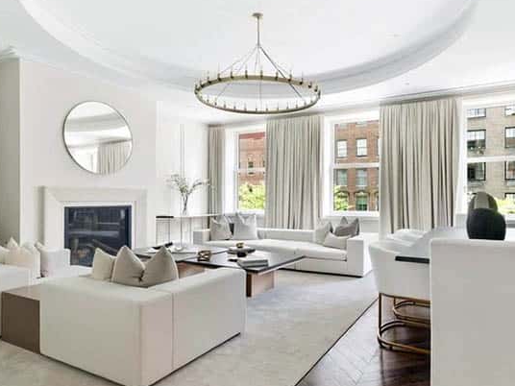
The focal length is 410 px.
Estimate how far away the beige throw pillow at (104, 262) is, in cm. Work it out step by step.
Opposite edges: (102, 249), (96, 279)
Physical size ~ 20.7 cm
Size in the image = sqrt((102 - 96)**2 + (279 - 249)**2) = 31 px
Depth = focal length * physical size / size in the image = 410 * 20.7 / 31 = 273.8 cm
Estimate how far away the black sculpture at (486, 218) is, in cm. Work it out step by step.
Opposite edges: (484, 191), (484, 239)
Physical size ~ 29.7 cm
Size in the image = 239 - 191 = 48 px
Depth = focal length * physical size / size in the image = 410 * 29.7 / 48 = 253.7 cm
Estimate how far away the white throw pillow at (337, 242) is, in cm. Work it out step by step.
Opposite edges: (323, 238), (347, 243)
Physical size ~ 33.9 cm
Size in the image = sqrt((347 - 323)**2 + (243 - 238)**2) = 25 px
Depth = focal length * physical size / size in the image = 410 * 33.9 / 25 = 556.0 cm
